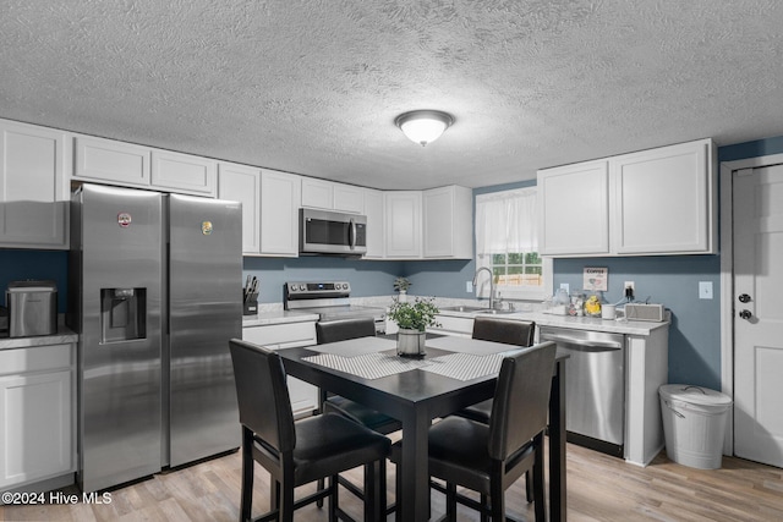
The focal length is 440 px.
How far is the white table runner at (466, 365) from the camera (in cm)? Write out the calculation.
Endpoints: (420, 367), (499, 368)
Physical span ~ 33.7 cm
Span in pixels = sqrt((499 - 420)**2 + (368 - 367)**2) = 79 px
Distance = focal length * physical span / span in pixels = 440 * 33.7 / 79 = 187.7 cm
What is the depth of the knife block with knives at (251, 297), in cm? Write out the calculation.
Endpoints: (250, 275), (250, 315)
Physical span ~ 33.8 cm
Span in pixels = 315 - 275 = 40 px
Distance = focal length * physical span / span in pixels = 440 * 33.8 / 40 = 371.8 cm
